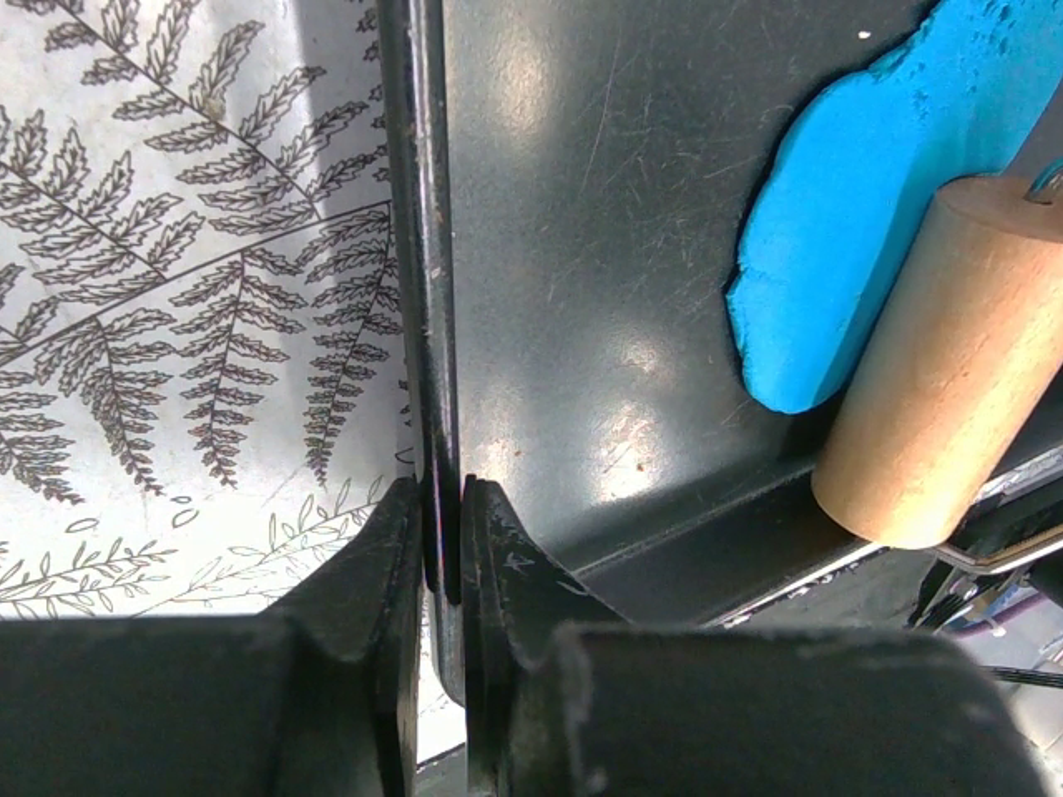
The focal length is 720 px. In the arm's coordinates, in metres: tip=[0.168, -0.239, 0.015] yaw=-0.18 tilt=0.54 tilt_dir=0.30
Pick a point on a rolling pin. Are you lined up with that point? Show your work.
Rolling pin: pixel (1014, 266)
Going straight down, the gripper lands at: (434, 473)
Offset right in the picture ≈ 0.133 m
Offset up in the picture ≈ 0.032 m
Picture right, in the arm's axes = (cos(yaw), sin(yaw)) = (cos(-0.18), sin(-0.18)) = (0.984, -0.179)
Picture up, in the arm's axes = (-sin(yaw), cos(yaw)) = (0.179, 0.984)
Move = offset right * picture right + offset up * picture up = 0.133 * (0.984, -0.179) + 0.032 * (0.179, 0.984) = (0.137, 0.008) m
Goal = tip + move = (0.168, -0.239) + (0.137, 0.008) = (0.305, -0.231) m
Distance to move = sqrt(0.137^2 + 0.008^2) = 0.137 m
Lined up (within 0.02 m)? 0.137 >= 0.02, so no
